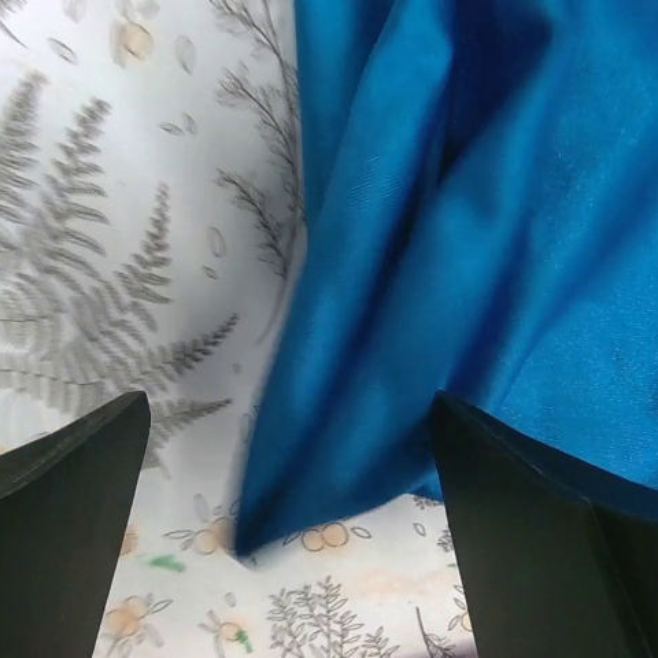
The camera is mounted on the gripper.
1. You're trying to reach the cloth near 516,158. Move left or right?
right
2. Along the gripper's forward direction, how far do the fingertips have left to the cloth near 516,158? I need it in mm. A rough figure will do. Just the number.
35
